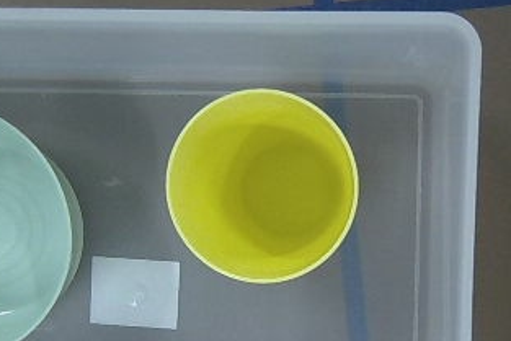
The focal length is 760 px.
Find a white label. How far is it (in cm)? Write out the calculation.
Pixel: (136, 291)
Opposite edges: (90, 290), (178, 295)
Size in pixels = √((178 - 90)² + (295 - 290)²) = 88 px
Physical size ≈ 4.6 cm
Depth = focal length × physical size / size in pixels = 760 × 4.6 / 88 = 39.7 cm
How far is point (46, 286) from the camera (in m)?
0.391
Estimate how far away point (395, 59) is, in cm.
33.3
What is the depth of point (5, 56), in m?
0.341
